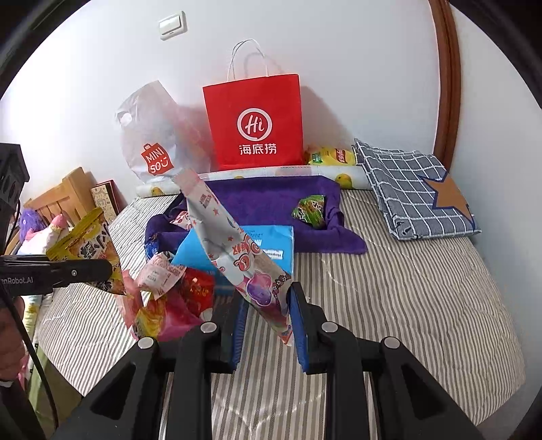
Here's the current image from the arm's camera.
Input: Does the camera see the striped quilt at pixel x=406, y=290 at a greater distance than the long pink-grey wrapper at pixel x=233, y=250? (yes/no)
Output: Yes.
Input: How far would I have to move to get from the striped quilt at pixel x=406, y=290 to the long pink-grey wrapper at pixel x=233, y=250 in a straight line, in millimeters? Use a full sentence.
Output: The real-world distance between the striped quilt at pixel x=406, y=290 and the long pink-grey wrapper at pixel x=233, y=250 is approximately 268mm.
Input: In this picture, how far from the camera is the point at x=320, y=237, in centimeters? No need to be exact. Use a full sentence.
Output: In camera coordinates, the point at x=320, y=237 has a depth of 30cm.
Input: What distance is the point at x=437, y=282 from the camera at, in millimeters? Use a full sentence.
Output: In camera coordinates, the point at x=437, y=282 has a depth of 241mm.
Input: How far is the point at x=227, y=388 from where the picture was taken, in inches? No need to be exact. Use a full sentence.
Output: The estimated depth of the point at x=227, y=388 from the camera is 7in.
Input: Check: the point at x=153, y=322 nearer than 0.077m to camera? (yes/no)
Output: No.
